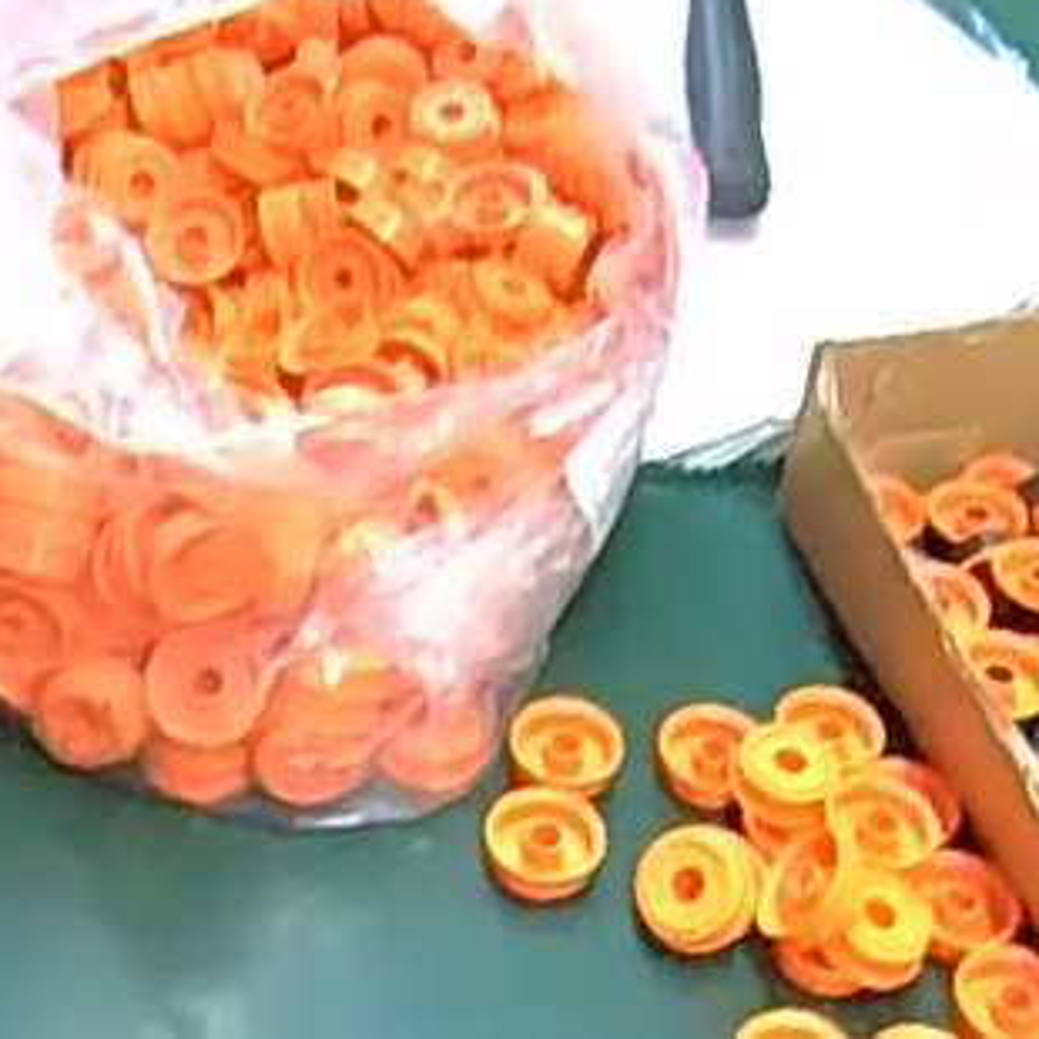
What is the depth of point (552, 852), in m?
0.47
